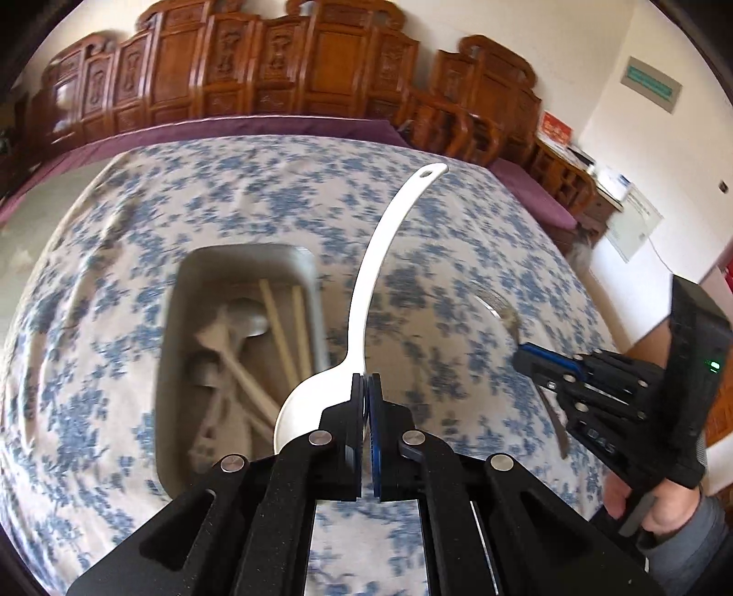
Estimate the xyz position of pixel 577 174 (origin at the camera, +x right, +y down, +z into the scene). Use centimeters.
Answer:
(102.5, -66.3, 95.3)

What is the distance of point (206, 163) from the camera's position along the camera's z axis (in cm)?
39.4

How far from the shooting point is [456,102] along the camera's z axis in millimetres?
1030

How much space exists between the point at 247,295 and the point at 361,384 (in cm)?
19.0

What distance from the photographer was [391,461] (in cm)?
7.4

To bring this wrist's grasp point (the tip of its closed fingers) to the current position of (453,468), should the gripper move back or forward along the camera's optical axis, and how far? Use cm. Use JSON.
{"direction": "back", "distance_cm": 6.6}

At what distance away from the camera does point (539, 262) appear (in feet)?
1.463

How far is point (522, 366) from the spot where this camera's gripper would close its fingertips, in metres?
0.125

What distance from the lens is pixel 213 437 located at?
0.178 metres

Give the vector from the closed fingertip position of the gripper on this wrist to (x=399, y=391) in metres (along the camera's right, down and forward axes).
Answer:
(0.030, 0.035, 0.111)

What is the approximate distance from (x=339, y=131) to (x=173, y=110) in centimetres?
76.1

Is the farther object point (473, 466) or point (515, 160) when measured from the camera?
point (515, 160)

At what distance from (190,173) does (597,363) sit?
58.5 centimetres

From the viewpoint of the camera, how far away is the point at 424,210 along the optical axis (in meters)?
0.435

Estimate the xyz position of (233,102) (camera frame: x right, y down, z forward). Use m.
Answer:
(-0.547, -0.868, 0.830)

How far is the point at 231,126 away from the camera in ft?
2.528

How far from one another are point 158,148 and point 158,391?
581 millimetres

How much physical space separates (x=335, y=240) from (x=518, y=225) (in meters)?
0.409

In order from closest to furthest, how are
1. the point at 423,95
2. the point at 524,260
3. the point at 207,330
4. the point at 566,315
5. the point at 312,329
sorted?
the point at 207,330 → the point at 312,329 → the point at 566,315 → the point at 524,260 → the point at 423,95

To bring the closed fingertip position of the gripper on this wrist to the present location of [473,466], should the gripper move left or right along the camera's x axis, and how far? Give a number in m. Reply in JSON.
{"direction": "right", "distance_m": 0.033}

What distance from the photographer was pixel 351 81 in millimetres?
894

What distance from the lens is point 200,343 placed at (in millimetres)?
216

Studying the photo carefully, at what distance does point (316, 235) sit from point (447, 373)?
0.720 ft

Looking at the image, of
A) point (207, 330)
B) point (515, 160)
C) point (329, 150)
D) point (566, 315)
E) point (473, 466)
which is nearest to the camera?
point (473, 466)

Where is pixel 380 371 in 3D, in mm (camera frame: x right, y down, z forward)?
(13, 53, 249)

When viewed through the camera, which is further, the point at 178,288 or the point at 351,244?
the point at 351,244

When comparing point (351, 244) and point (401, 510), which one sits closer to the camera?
point (401, 510)
